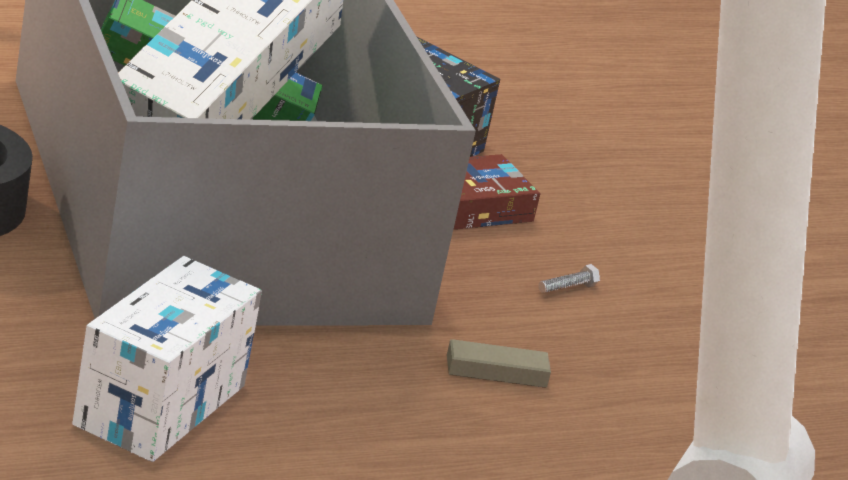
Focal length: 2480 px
How far from the bolt at x=570, y=280 is the block at x=498, y=363, in m? Answer: about 0.16 m
How far from the box at x=165, y=357 is pixel x=142, y=150, in m? Answer: about 0.18 m
How far from pixel x=591, y=107 is pixel x=60, y=46, in m? Answer: about 0.56 m
How far from pixel x=335, y=95 is pixel x=826, y=226, in m? Answer: about 0.45 m
How far from pixel x=414, y=167 is pixel x=280, y=21, in m? Answer: about 0.17 m
